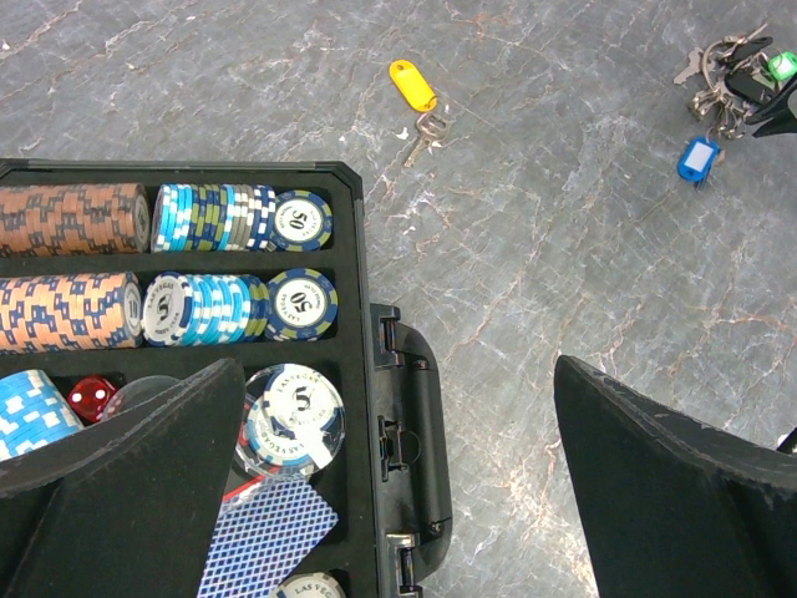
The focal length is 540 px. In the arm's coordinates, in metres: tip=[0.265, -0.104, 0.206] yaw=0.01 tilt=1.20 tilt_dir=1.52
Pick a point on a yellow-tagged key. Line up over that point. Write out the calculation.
Yellow-tagged key: at (407, 77)
Where the gripper would land: (356, 417)
Error right in the picture: about 0.037 m
Error up in the picture: about 0.260 m
Picture right, in the arm's axes = (cos(yaw), sin(yaw)) = (cos(0.01), sin(0.01)) = (1.000, 0.010)
Picture up, in the arm's axes = (-sin(yaw), cos(yaw)) = (-0.010, 1.000)
Move = error right * picture right + error up * picture up = 0.037 * (1.000, 0.010) + 0.260 * (-0.010, 1.000) = (0.034, 0.260) m
New position = tip + move = (0.265, -0.104) + (0.034, 0.260) = (0.299, 0.156) m
Length of the move = sqrt(0.034^2 + 0.260^2) = 0.262 m
Lined up before moving (within 0.02 m)? 0.262 >= 0.02, so no
